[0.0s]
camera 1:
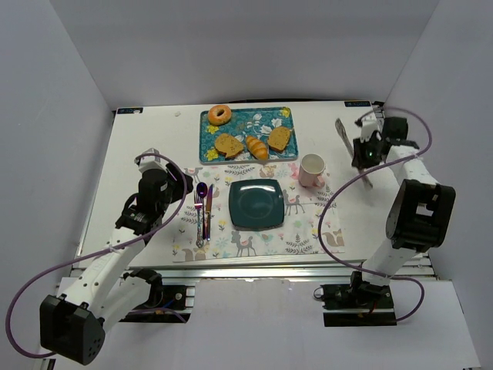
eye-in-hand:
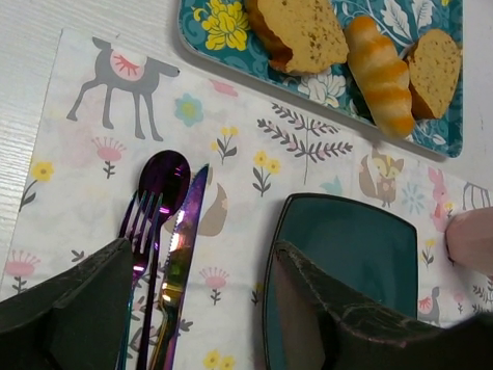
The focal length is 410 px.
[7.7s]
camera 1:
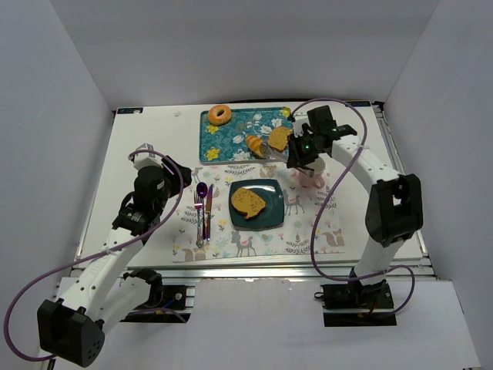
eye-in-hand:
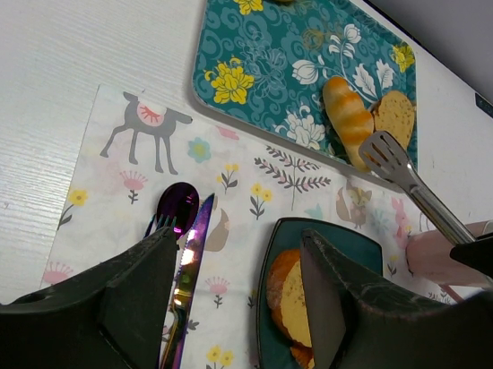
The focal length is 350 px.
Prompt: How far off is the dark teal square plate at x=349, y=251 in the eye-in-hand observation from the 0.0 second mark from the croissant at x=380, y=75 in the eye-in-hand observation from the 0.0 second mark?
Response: approximately 0.18m

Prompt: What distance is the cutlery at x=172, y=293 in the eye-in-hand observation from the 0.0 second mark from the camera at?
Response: approximately 0.30m

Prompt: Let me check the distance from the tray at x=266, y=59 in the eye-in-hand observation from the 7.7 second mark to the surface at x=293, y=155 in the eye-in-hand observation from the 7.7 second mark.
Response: approximately 0.12m

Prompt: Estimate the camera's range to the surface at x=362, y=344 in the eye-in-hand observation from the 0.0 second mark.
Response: approximately 0.06m

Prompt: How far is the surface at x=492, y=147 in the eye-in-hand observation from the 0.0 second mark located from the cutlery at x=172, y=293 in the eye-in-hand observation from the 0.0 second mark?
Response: approximately 0.50m

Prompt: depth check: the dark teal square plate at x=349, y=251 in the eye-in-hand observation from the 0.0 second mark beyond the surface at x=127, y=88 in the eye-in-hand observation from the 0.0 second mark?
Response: yep

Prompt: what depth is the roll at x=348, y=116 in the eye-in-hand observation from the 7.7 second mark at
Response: approximately 0.44m

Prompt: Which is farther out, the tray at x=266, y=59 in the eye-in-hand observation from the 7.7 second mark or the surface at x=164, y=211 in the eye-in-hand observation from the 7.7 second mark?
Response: the tray at x=266, y=59 in the eye-in-hand observation from the 7.7 second mark

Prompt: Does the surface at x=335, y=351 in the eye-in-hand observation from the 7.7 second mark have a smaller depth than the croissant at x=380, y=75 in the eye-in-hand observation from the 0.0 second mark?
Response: yep

